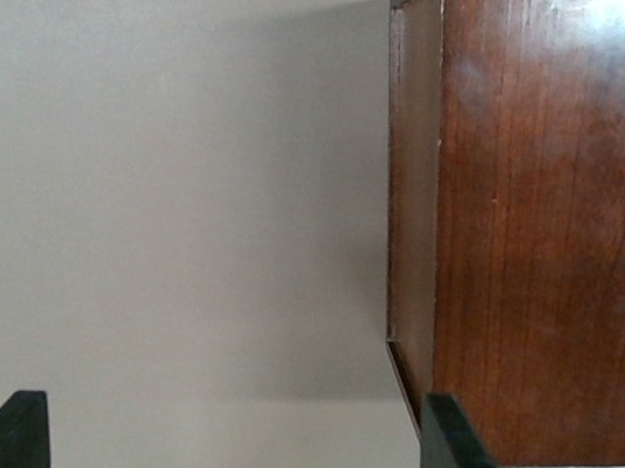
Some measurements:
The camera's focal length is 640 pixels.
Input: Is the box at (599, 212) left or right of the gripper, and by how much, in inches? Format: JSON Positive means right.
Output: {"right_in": 8.6}
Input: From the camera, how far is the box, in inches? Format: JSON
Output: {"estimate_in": 16.0}
